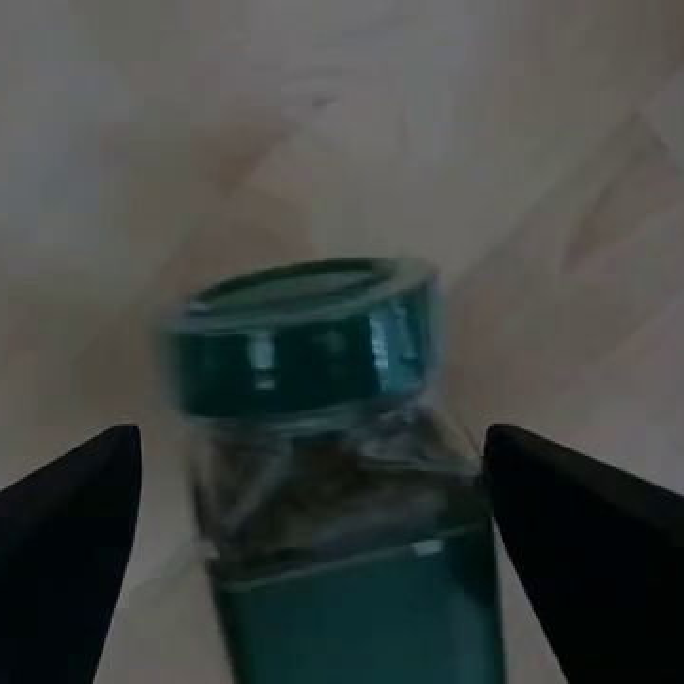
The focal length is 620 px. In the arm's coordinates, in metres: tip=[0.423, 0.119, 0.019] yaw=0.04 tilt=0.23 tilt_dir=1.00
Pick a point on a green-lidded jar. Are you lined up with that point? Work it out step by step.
Green-lidded jar: pixel (306, 411)
Where the gripper would land: (315, 450)
Offset right in the picture ≈ -0.007 m
Offset up in the picture ≈ 0.014 m
Picture right, in the arm's axes = (cos(yaw), sin(yaw)) = (cos(0.04), sin(0.04)) = (0.999, 0.040)
Picture up, in the arm's axes = (-sin(yaw), cos(yaw)) = (-0.040, 0.999)
Move = offset right × picture right + offset up × picture up = -0.007 × (0.999, 0.040) + 0.014 × (-0.040, 0.999) = (-0.008, 0.014) m
New position = tip + move = (0.423, 0.119) + (-0.008, 0.014) = (0.415, 0.133) m
Distance to move = √((-0.008)² + 0.014²) = 0.016 m
Lined up (within 0.02 m)? 0.016 < 0.02, so yes
